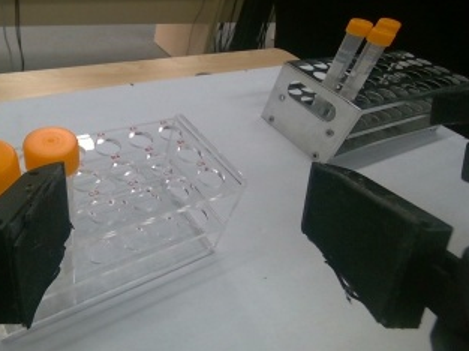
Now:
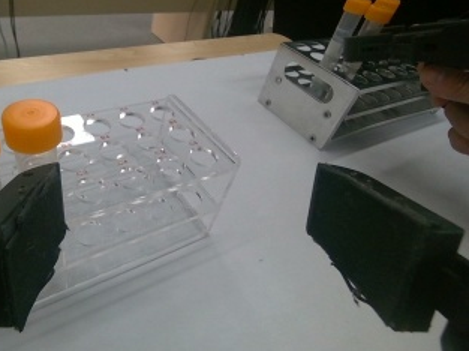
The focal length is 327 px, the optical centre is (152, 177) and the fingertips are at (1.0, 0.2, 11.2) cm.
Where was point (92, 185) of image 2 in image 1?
[102, 204]
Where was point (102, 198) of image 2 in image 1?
[113, 219]
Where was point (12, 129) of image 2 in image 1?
[33, 157]
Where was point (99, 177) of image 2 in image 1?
[110, 197]
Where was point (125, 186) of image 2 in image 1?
[135, 207]
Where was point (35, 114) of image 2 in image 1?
[55, 142]
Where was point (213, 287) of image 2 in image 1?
[219, 304]
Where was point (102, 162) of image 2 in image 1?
[113, 183]
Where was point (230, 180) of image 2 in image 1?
[236, 200]
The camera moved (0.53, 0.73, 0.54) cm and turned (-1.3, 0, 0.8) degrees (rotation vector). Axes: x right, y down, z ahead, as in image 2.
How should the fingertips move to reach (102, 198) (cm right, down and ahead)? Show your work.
Match in image 1: (113, 219)
Lens distortion: small
Corrected for the turn = (113, 219) rotated by (1.3, 0, -0.8) degrees = (114, 212)
Disparity in y = 212 - 198 = 14 px
Pixels from centre = 212 - 177 = 35 px
Depth = (focal length × move down - pixels from centre × move ahead) / disparity = (327 × 0.73 - 35 × 0.54) / 14 = (238.71 - 18.9) / 14 = 219.81 / 14 = 15.7 cm
Right of the camera = (x - centre x) × depth / focal length = (102 - 152) × 15.7 / 327 = -2.4 cm
Down from the camera = (y - centre y) × depth / focal length = (198 - 177) × 15.7 / 327 = 1.0 cm
Offset = (right, down, depth) - fingertips = (-2.4, 1.0, 15.7) - (1.0, 0.2, 11.2) = (-3.4, 0.8, 4.5) cm
Between the fingers? no
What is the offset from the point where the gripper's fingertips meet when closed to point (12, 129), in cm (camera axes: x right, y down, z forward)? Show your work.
Match in image 1: (33, 157)
Lens distortion: small
Corrected for the turn = (33, 157) rotated by (1.3, 0, -0.8) degrees = (32, 151)
Disparity in y = 151 - 129 = 22 px
Pixels from centre = 151 - 177 = -26 px
Depth = (focal length × move down - pixels from centre × move ahead) / disparity = (327 × 0.73 - (-26) × 0.54) / 22 = (238.71 - (-14.04)) / 22 = 252.75 / 22 = 11.5 cm
Right of the camera = (x - centre x) × depth / focal length = (12 - 152) × 11.5 / 327 = -4.9 cm
Down from the camera = (y - centre y) × depth / focal length = (129 - 177) × 11.5 / 327 = -1.7 cm
Offset = (right, down, depth) - fingertips = (-4.9, -1.7, 11.5) - (1.0, 0.2, 11.2) = (-5.9, -1.9, 0.3) cm
Between the fingers? no
